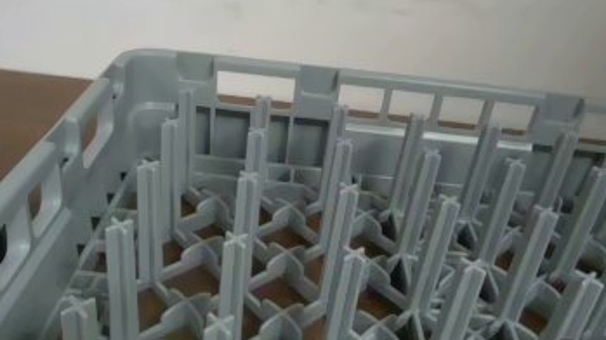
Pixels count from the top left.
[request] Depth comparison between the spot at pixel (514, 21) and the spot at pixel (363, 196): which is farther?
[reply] The spot at pixel (514, 21).
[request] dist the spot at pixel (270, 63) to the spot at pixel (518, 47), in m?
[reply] Around 0.297 m.
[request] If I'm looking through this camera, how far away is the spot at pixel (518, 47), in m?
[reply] Around 0.590 m.
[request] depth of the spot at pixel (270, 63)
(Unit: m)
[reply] Around 0.430 m.
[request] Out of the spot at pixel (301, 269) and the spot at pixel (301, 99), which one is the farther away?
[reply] The spot at pixel (301, 99).
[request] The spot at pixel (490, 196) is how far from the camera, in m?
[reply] Around 0.452 m.
